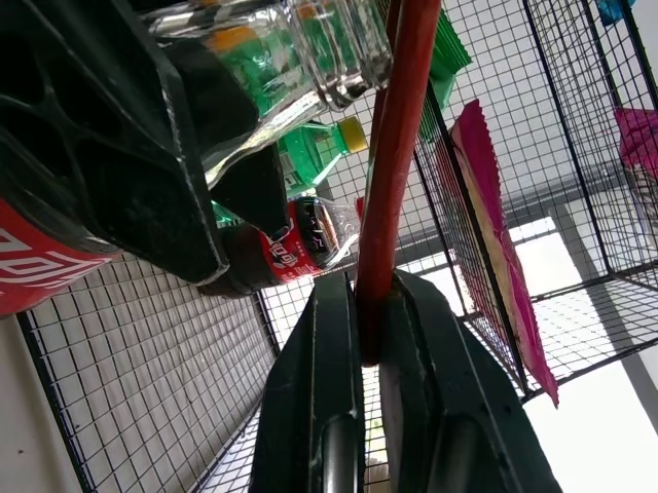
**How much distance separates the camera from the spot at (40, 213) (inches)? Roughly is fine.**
3 inches

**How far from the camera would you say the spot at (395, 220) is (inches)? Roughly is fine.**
3 inches

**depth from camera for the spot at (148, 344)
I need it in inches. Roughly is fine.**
9 inches

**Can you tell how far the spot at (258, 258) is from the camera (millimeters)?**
327 millimeters

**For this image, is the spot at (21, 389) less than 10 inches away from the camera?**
Yes

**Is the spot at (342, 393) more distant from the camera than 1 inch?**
Yes

